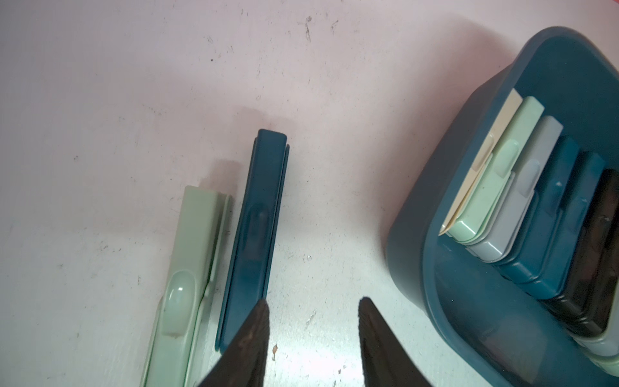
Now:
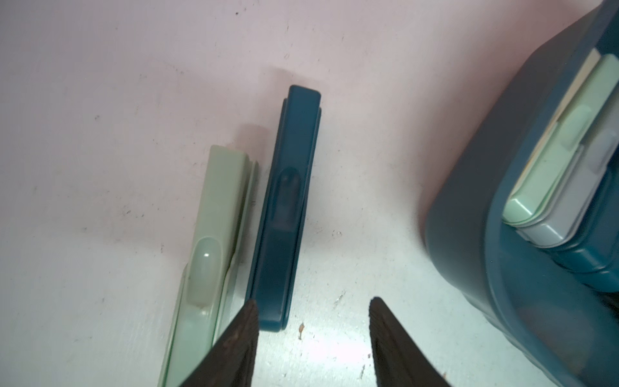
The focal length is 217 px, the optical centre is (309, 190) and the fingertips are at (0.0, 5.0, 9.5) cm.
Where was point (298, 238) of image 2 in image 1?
[268, 266]
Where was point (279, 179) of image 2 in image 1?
[249, 213]
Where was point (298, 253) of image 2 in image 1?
[268, 279]
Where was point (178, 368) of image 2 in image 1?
out of view
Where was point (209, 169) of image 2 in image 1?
[183, 207]
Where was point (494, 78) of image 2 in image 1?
[443, 113]
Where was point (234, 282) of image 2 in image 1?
[209, 309]
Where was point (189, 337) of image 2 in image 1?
[163, 366]
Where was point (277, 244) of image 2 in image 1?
[248, 272]
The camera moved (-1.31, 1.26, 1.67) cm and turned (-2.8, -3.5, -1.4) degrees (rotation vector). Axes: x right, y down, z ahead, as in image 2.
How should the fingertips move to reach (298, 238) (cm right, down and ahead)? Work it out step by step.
In image 1: (268, 266)
Lens distortion: small
Without the rotation = (268, 266) rotated by (2.8, 3.5, 1.4) degrees = (280, 253)
Disparity in x = 280 - 298 = -18 px
Pixels from centre = 280 - 309 = -29 px
Depth = (focal length × move right - pixels from centre × move ahead) / disparity = (217 × (-1.31) - (-29) × 1.67) / (-18) = (-284.27 - (-48.43)) / (-18) = -235.84 / (-18) = 13.1 cm
Right of the camera ≈ -0.7 cm
Down from the camera ≈ 2.7 cm
Offset = (right, down, depth) - fingertips = (-0.7, 2.7, 13.1) - (0.0, 5.0, 9.5) = (-0.7, -2.3, 3.6) cm
If I closed now, would that point be between the fingertips? no
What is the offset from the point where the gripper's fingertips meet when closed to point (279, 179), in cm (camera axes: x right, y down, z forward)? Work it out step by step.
In image 1: (249, 213)
Lens distortion: small, but non-square pixels can throw off triangulation
Depth ≈ 13.0 cm
Right of the camera = (x - centre x) × depth / focal length = (279 - 309) × 13.0 / 217 = -1.8 cm
Down from the camera = (y - centre y) × depth / focal length = (179 - 190) × 13.0 / 217 = -0.7 cm
Offset = (right, down, depth) - fingertips = (-1.8, -0.7, 13.0) - (0.0, 5.0, 9.5) = (-1.8, -5.7, 3.5) cm
If I closed now, would that point be between the fingertips? no
